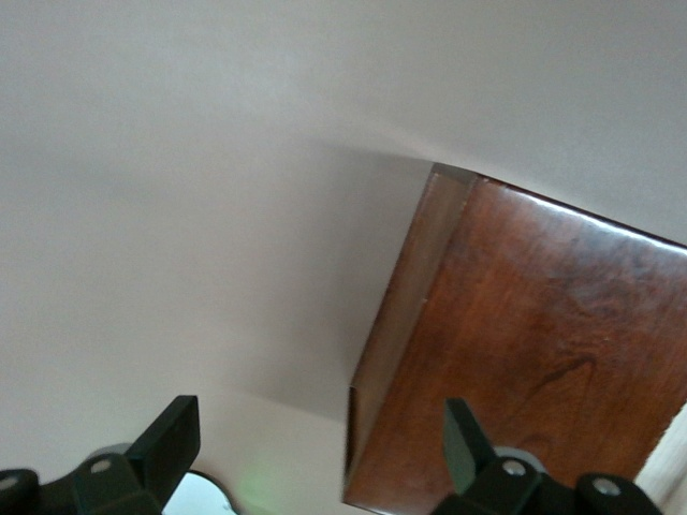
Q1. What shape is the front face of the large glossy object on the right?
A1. It is a flat, straight-edged face that looks rectangular.

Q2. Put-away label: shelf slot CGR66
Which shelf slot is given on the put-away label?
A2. Slot CGR66

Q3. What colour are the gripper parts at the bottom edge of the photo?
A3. They are black.

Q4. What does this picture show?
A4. A glossy reddish-brown wooden box-like object stands against a plain pale surface, with black gripper parts along the bottom edge.

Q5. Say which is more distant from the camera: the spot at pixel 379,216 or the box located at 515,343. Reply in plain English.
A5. The spot at pixel 379,216 is the more distant one.

